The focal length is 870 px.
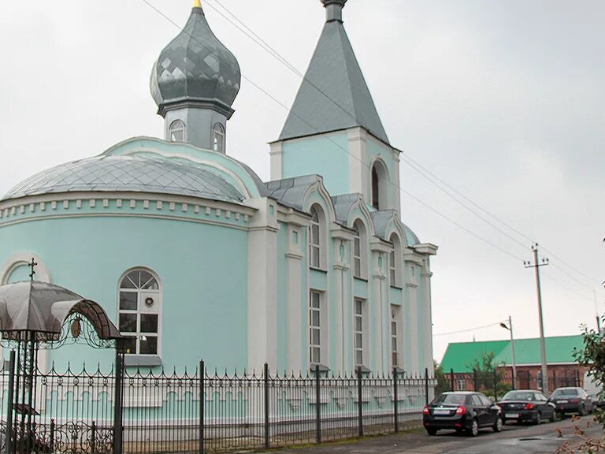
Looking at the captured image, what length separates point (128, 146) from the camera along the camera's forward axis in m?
24.9

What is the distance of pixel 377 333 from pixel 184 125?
891 cm

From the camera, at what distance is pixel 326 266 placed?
82.6ft

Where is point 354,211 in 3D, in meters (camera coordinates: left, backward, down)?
(-1.60, -27.31, -0.49)

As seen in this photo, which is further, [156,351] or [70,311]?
[156,351]

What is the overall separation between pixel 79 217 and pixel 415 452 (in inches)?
354

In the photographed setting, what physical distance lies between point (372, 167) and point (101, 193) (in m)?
13.4

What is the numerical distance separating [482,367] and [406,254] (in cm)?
3258

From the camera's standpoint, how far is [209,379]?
62.8 ft

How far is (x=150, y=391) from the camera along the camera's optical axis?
19.2 m

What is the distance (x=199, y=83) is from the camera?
26775 mm

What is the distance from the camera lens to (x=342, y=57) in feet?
104

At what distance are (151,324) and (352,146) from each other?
12252mm

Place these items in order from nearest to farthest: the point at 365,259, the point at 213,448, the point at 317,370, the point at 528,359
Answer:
the point at 213,448
the point at 317,370
the point at 365,259
the point at 528,359

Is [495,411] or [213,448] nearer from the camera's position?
[213,448]

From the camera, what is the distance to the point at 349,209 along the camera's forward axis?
27.2 m

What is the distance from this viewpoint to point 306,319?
23.8m

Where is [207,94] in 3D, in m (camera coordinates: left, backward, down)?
(2.95, -26.91, -4.09)

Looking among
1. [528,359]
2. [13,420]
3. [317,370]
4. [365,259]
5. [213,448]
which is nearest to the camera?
[13,420]

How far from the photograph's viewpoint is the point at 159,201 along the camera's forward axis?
66.1ft

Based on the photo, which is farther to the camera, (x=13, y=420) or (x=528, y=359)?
(x=528, y=359)

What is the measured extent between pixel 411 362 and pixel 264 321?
32.7 ft

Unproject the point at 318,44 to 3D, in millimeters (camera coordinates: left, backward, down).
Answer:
(-606, -32805, -6887)
